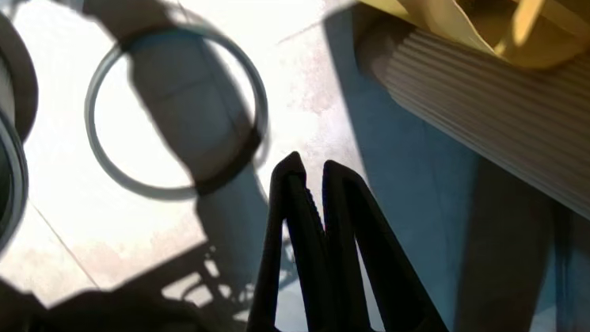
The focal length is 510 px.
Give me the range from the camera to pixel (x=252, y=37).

701 mm

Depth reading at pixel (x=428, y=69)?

642 mm

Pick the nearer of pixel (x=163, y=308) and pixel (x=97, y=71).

Pixel (x=97, y=71)

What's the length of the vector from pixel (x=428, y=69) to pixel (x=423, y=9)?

76 mm

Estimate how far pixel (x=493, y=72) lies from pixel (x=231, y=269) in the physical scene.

529 mm

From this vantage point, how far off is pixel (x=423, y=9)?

601 mm

